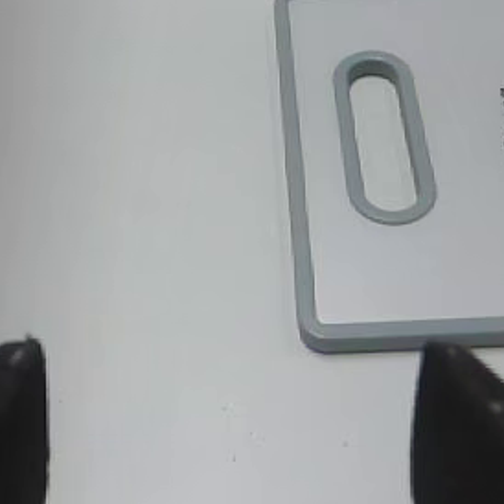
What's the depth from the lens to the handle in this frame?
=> The range from the camera to the handle is 47.5 centimetres.
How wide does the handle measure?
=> Side to side, the width of the handle is about 4.0 centimetres.
